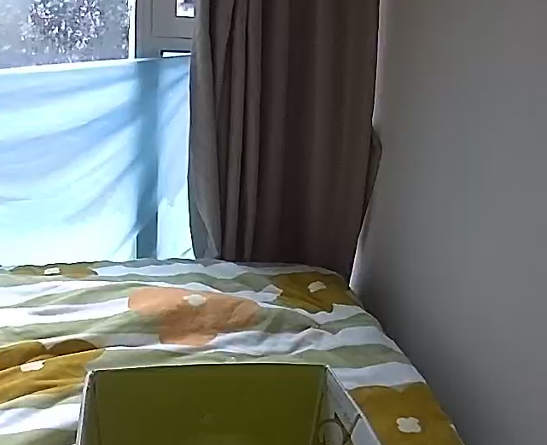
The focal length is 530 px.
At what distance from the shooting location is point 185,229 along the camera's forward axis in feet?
5.678

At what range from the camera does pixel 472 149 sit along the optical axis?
1.161 m

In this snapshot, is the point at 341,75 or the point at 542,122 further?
the point at 341,75

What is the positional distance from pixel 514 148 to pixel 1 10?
56.97 inches

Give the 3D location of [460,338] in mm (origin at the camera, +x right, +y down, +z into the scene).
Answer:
(444, 242, 1159)

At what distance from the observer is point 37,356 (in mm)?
943

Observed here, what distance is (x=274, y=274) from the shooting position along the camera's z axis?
57.52 inches

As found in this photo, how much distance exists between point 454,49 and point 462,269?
530 millimetres

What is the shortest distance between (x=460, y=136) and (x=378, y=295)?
0.570 meters

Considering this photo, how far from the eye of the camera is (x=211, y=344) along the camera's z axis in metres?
1.074

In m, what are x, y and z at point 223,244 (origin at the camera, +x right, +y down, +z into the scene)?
(-0.153, 0.068, 1.602)

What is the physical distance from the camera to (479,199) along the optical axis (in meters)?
1.132

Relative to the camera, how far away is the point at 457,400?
1.128 meters

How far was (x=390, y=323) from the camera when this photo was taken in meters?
1.473

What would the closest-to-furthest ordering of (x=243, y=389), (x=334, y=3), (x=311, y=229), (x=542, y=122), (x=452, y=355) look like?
(x=243, y=389) < (x=542, y=122) < (x=452, y=355) < (x=334, y=3) < (x=311, y=229)

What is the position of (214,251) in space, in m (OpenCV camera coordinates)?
(-0.180, 0.089, 1.606)

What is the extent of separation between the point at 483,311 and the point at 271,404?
737 mm

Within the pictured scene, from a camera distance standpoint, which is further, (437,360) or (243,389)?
(437,360)

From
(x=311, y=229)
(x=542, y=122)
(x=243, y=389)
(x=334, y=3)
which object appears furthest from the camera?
(x=311, y=229)

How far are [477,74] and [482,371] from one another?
65.5cm

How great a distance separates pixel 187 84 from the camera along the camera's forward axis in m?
1.605

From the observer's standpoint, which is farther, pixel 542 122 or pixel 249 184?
pixel 249 184

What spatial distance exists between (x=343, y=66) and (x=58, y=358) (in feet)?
3.826
